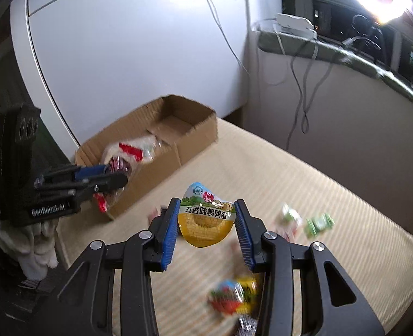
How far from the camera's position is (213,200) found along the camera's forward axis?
11.6 centimetres

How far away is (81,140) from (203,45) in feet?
1.312

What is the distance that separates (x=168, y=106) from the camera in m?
0.386

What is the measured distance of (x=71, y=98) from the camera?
22.9 centimetres

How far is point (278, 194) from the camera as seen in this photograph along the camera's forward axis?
23.7 centimetres

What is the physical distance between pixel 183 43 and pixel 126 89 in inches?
7.34

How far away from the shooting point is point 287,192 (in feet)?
0.775

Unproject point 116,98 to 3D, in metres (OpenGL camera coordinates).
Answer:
(-0.199, 0.150, -0.307)

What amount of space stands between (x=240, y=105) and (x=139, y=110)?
0.441 m

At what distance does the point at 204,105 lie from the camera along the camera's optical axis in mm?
304

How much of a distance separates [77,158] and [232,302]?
1.121ft

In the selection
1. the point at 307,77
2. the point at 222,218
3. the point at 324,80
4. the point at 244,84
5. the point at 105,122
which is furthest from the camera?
the point at 244,84

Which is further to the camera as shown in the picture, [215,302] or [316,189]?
[316,189]

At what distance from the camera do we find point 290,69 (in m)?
0.429

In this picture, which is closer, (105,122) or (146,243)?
(146,243)

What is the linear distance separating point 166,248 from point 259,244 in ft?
0.143

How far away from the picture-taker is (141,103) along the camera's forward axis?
360 mm

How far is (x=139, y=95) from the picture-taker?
0.344 metres

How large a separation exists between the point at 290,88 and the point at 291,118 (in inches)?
4.53

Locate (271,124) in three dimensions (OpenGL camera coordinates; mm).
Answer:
(270, 176, -635)

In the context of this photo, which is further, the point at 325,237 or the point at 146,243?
the point at 325,237

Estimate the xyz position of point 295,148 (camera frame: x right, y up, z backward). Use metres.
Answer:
(0.360, 0.077, -0.603)

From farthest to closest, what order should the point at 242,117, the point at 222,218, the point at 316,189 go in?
the point at 242,117, the point at 316,189, the point at 222,218
